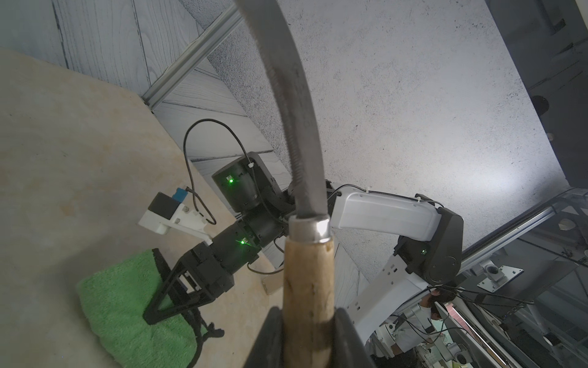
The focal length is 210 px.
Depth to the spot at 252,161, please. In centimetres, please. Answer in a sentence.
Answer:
The range from the camera to the spot at 252,161 is 27.1 cm.
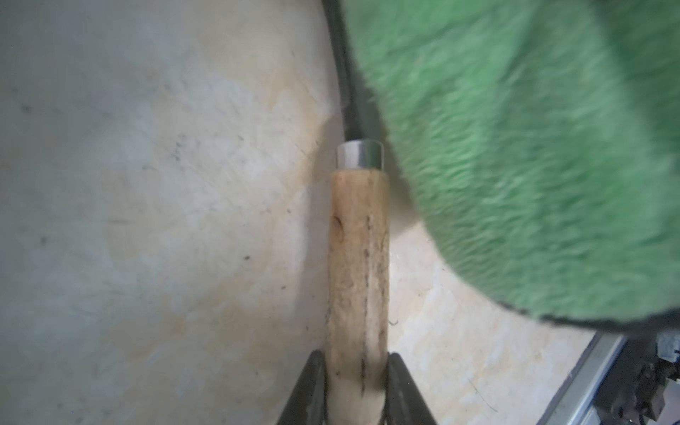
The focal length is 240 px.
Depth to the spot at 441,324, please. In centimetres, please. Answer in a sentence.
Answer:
The range from the camera to the spot at 441,324 is 11.9 cm.
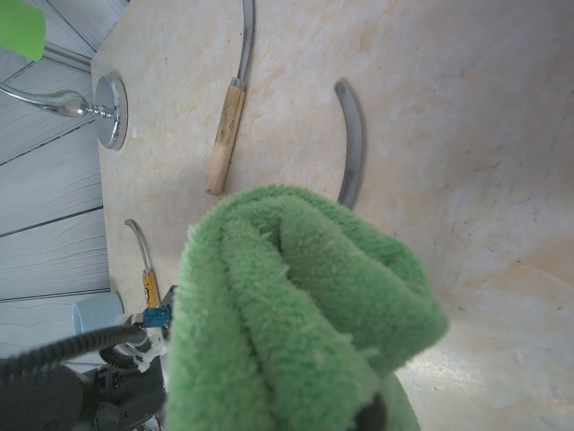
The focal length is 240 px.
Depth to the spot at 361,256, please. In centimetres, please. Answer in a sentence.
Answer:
The range from the camera to the spot at 361,256 is 6.5 cm.
